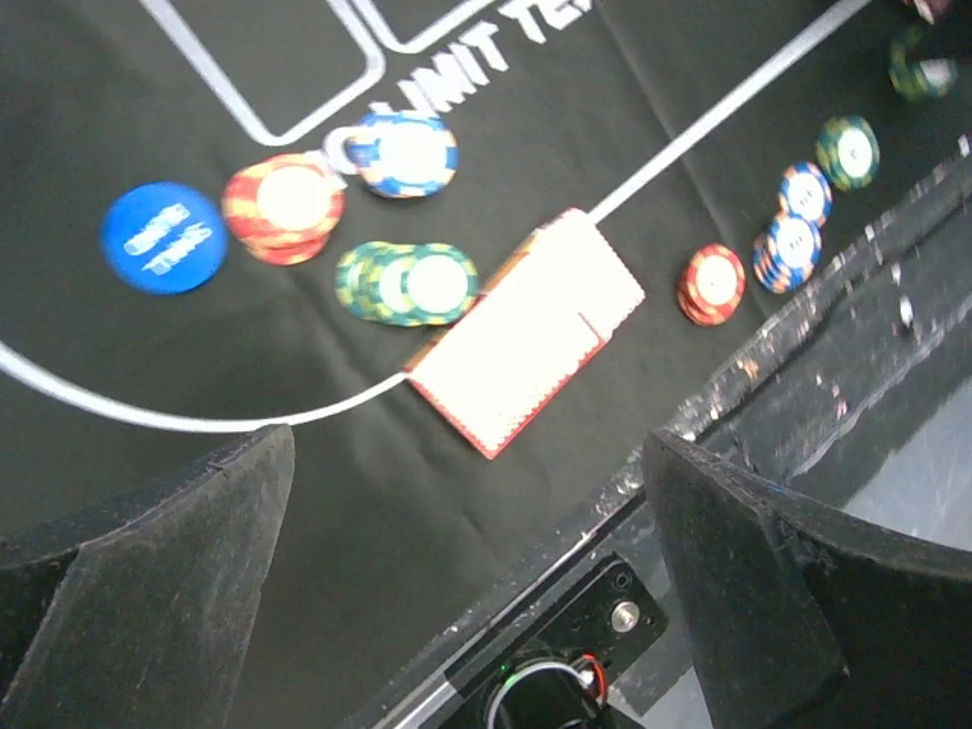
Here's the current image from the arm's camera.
The true width of the blue chip seen at (163, 234) is 5.3 centimeters.
The depth of the blue chip seen at (163, 234) is 26.7 centimeters.
